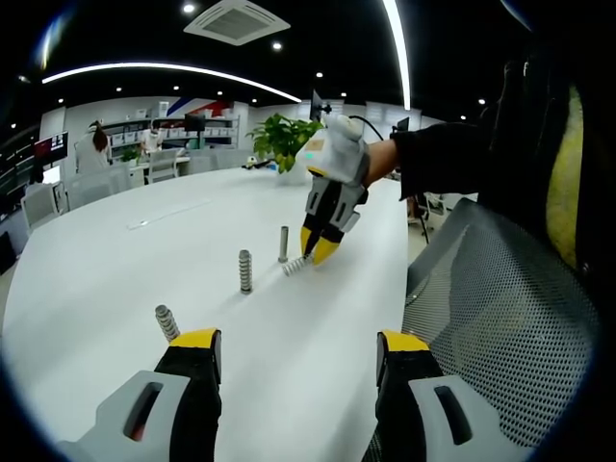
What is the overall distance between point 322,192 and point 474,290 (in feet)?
0.787

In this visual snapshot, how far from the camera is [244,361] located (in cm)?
16.1

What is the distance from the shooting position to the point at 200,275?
0.880 ft

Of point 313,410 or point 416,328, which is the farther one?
point 416,328

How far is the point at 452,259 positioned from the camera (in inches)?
9.15

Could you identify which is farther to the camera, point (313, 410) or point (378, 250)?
point (378, 250)

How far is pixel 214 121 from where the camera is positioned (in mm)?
4906

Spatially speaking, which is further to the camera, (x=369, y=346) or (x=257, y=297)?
(x=257, y=297)

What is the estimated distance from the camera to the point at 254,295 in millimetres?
250

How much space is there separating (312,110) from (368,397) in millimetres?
2239

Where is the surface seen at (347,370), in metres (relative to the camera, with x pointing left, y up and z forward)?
(-0.042, -0.125, 0.162)

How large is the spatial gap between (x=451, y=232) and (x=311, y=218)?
23.2cm

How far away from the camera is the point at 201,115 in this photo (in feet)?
10.264

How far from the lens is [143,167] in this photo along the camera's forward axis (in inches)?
80.14

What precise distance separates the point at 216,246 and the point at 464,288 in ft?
1.285

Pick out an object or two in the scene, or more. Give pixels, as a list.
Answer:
- grey mesh chair (500, 319)

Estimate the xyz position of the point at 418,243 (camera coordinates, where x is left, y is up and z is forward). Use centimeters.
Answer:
(-152.9, -5.4, 241.9)

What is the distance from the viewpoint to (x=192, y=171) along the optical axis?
7.092ft
